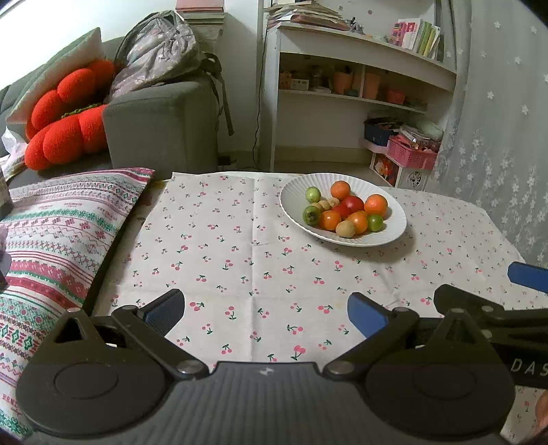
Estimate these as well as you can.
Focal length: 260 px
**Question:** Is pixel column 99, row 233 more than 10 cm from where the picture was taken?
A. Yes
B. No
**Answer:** A.

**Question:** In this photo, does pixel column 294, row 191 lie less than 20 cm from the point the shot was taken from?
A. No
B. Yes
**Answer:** A.

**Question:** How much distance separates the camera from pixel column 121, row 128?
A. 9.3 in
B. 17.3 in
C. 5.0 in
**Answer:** B.

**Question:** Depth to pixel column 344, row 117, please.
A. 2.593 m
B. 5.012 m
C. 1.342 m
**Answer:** C.

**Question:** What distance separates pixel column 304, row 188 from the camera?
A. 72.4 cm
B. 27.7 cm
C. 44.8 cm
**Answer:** C.

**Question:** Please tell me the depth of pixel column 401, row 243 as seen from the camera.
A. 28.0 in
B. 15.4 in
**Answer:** B.

